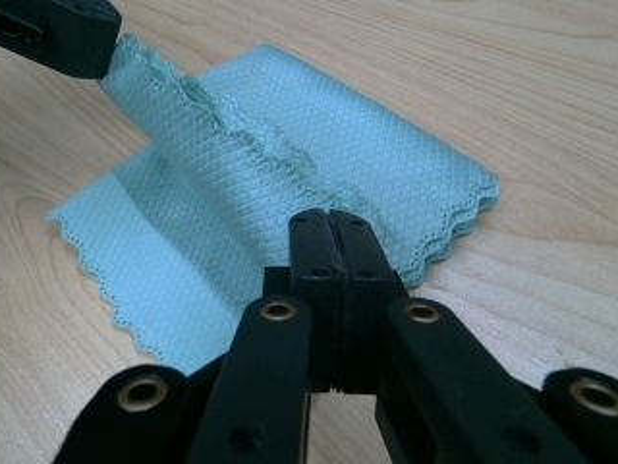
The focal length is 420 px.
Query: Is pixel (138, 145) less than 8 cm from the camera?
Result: No.
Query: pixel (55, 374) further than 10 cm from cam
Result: Yes.
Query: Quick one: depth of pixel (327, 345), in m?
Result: 0.08 m.
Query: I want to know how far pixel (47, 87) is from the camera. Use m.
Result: 0.22 m.
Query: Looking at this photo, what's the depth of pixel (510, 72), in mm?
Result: 189 mm.
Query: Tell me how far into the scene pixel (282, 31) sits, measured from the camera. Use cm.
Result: 22 cm.
